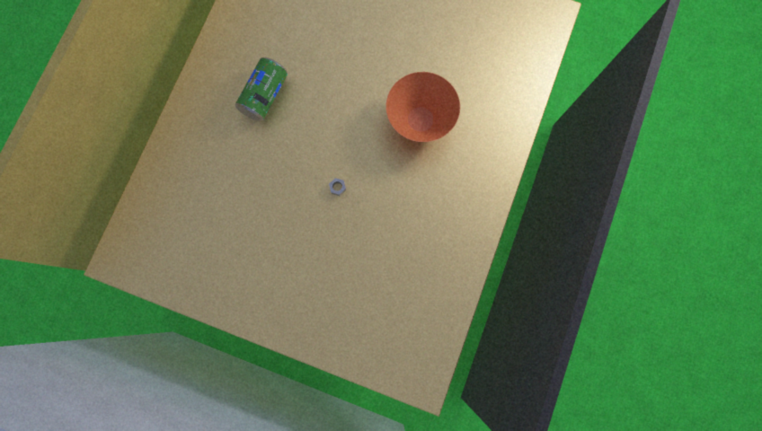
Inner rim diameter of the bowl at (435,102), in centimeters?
roughly 15.0 cm
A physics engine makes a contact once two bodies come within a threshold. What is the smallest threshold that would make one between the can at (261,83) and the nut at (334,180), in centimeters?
roughly 19.8 cm
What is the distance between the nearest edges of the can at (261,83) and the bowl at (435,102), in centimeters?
roughly 23.0 cm
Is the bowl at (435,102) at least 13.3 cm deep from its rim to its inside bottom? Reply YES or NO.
NO
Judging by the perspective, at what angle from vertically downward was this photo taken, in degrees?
roughly 10 degrees
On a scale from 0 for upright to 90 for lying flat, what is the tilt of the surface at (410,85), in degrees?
roughly 31 degrees
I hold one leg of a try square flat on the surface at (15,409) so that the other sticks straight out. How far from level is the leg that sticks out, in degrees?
roughly 0 degrees
